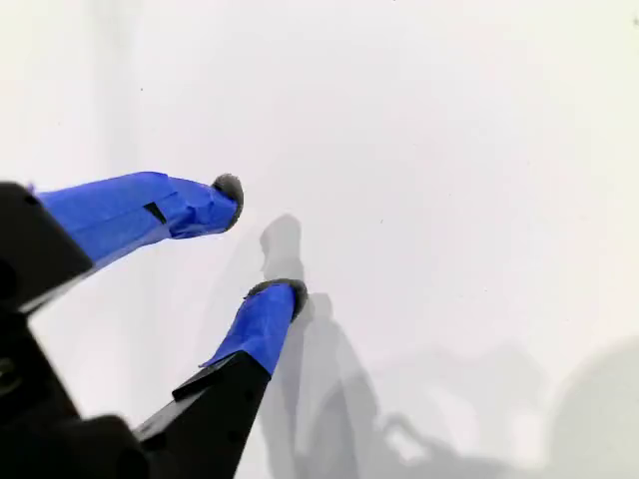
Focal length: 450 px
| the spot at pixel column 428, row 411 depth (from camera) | 12.6 centimeters |
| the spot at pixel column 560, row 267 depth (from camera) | 10.8 centimeters |
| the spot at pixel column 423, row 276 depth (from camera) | 12.9 centimeters |
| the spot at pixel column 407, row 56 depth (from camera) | 13.5 centimeters |
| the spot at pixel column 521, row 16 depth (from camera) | 11.7 centimeters |
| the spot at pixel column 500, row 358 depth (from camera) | 11.7 centimeters |
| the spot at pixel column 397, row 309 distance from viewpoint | 13.3 centimeters |
